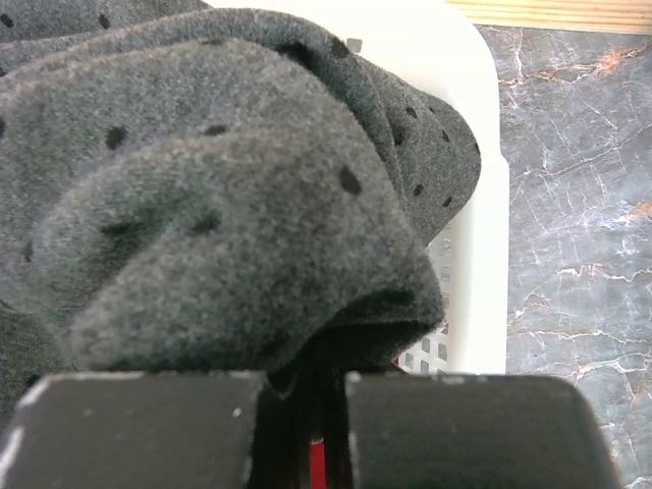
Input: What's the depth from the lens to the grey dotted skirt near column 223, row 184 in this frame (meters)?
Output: 0.060
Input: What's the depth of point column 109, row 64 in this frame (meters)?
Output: 0.070
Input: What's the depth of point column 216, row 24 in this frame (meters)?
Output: 0.079
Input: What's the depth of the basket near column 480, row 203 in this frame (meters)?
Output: 0.144
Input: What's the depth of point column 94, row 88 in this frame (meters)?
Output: 0.069
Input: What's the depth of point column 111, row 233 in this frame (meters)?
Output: 0.064
